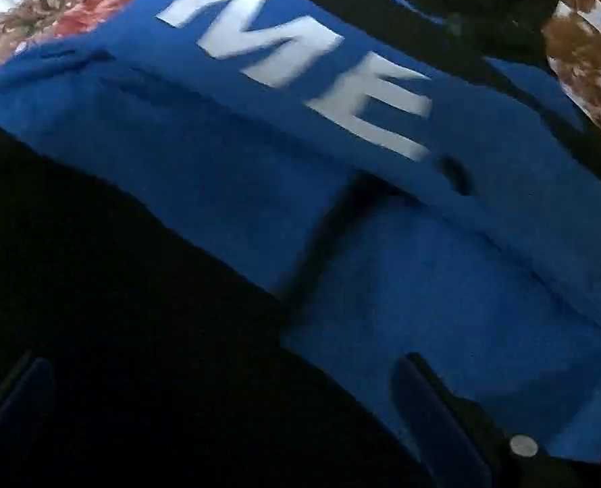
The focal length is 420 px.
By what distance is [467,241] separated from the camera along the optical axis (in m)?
0.232

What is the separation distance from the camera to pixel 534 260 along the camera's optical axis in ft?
0.735

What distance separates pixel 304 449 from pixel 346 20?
314 millimetres

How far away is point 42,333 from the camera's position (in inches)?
6.10

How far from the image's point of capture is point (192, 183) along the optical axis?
0.701 ft

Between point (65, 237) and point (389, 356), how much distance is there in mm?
168

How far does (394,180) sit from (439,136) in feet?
0.174

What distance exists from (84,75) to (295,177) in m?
0.166

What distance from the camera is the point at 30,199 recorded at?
0.186 meters

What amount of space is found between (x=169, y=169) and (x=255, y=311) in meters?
0.093

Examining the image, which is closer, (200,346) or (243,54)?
(200,346)

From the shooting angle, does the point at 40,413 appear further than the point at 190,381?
No

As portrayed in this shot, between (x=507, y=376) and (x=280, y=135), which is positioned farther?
(x=280, y=135)

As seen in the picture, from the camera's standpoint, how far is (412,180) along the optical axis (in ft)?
0.771

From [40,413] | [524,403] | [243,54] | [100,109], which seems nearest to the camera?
[40,413]

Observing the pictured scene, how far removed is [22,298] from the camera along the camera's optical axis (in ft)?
0.524

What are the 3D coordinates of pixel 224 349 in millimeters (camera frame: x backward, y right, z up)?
(-175, -32, -47)

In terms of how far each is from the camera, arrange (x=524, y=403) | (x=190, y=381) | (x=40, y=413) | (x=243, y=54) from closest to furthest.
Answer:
1. (x=40, y=413)
2. (x=190, y=381)
3. (x=524, y=403)
4. (x=243, y=54)

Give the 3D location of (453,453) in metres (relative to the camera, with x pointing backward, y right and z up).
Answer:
(-0.081, 0.037, -0.047)

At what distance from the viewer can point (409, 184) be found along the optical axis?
0.235 m

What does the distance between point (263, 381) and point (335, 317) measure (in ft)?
0.151

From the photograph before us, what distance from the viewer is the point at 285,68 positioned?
27.1cm

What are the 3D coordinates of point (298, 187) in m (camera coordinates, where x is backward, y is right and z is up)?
(-0.232, -0.001, 0.032)
